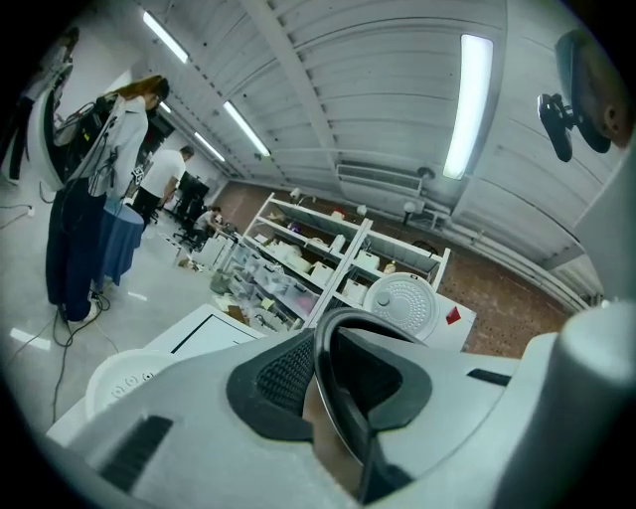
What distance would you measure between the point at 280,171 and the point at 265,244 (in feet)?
7.263

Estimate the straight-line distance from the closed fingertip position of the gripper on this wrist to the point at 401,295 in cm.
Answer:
48.9

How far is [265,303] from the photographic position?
5.917 feet

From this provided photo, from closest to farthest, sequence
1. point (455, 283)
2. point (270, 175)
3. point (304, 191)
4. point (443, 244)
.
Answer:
point (455, 283) → point (443, 244) → point (304, 191) → point (270, 175)

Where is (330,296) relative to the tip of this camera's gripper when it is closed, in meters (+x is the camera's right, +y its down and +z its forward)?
(0.059, 0.422, 1.545)

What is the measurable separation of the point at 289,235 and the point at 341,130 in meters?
1.700

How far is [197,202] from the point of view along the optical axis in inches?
126.46

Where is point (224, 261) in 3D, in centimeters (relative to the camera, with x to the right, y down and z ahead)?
(-208.6, 15.2, 278.7)

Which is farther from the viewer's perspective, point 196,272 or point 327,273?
point 196,272

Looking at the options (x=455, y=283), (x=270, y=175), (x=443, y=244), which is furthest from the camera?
(x=270, y=175)

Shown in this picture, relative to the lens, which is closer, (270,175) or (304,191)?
(304,191)

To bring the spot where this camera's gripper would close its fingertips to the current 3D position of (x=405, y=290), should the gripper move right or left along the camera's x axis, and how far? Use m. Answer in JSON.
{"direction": "right", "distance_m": 0.290}

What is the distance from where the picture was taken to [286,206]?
8.031 feet

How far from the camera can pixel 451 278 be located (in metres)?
1.755

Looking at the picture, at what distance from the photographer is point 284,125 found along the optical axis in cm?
201.0

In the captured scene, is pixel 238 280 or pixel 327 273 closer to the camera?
pixel 327 273

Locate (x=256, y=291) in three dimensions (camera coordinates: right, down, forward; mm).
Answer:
(-936, 516, 1950)

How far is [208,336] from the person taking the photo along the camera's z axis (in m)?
0.322

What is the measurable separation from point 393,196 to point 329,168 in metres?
1.345

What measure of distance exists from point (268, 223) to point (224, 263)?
1.387 metres

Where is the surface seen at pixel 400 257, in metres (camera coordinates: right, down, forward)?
(1.034, 0.045, 1.909)

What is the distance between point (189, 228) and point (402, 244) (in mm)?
4889

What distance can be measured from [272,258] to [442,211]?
2528 millimetres

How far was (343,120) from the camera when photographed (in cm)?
153.1

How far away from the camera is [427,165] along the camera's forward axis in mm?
1468

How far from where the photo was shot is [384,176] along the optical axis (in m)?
1.814

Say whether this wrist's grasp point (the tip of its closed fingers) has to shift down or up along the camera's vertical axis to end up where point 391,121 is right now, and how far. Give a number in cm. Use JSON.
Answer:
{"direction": "up", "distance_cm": 151.3}
